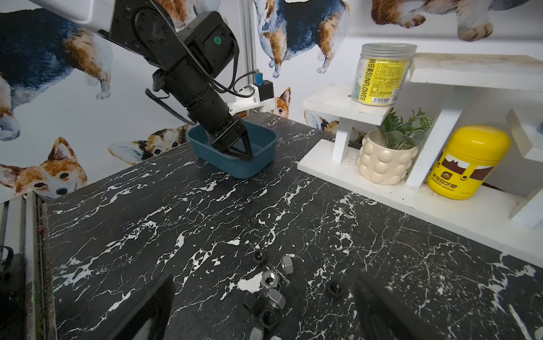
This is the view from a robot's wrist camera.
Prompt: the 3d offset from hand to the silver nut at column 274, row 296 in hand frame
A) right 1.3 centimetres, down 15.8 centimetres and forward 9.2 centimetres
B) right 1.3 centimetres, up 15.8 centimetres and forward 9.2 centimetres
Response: A) right 1.3 centimetres, down 15.8 centimetres and forward 9.2 centimetres

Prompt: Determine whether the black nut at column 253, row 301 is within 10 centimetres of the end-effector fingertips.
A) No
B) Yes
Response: A) No

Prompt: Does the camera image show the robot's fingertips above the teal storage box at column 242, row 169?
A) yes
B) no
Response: B) no

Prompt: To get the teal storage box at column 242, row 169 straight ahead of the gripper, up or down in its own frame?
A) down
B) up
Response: A) down

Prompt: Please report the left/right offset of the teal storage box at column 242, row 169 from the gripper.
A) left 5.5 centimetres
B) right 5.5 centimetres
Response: A) left 5.5 centimetres

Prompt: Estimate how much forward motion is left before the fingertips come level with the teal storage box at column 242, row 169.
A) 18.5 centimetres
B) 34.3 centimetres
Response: B) 34.3 centimetres

